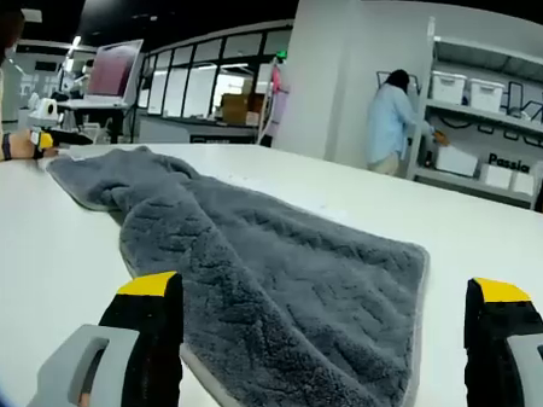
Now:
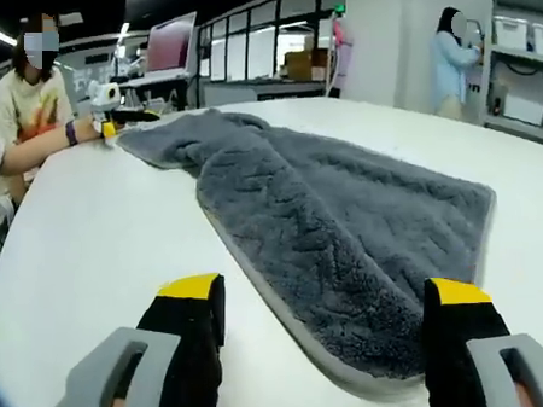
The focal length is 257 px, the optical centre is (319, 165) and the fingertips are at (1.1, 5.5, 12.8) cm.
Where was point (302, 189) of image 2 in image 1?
[227, 255]
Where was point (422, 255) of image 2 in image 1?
[355, 326]
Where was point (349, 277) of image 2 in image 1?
[280, 354]
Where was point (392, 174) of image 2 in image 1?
[322, 237]
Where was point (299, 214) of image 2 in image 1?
[224, 282]
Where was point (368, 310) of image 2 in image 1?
[303, 388]
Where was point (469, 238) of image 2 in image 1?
[403, 304]
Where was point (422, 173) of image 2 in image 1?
[352, 235]
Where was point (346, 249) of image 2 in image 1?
[276, 325]
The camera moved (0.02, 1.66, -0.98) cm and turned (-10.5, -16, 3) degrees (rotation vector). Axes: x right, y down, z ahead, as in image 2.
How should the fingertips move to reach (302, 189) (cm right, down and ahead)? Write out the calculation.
Same point in image 1: (227, 255)
Lens distortion: too large to triangulate
Depth by eye ≈ 21.9 cm
Right of the camera = (x - centre x) * depth / focal length = (302 - 319) * 21.9 / 257 = -1.4 cm
Down from the camera = (y - centre y) * depth / focal length = (189 - 165) * 21.9 / 257 = 2.0 cm
From the fingertips = (right, down, depth) - fingertips = (-1.4, 2.0, 21.9) - (1.1, 5.5, 12.8) = (-2.5, -3.5, 9.1) cm
Would the fingertips close on that exact spot? no
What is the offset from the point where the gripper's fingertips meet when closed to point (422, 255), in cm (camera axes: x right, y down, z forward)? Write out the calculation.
Same point in image 1: (355, 326)
Lens distortion: too large to triangulate
Depth by eye ≈ 16.7 cm
Right of the camera ≈ 7.5 cm
Down from the camera ≈ 6.5 cm
From the fingertips = (right, down, depth) - fingertips = (7.5, 6.5, 16.7) - (1.1, 5.5, 12.8) = (6.4, 1.0, 3.9) cm
Would the fingertips close on that exact spot? no
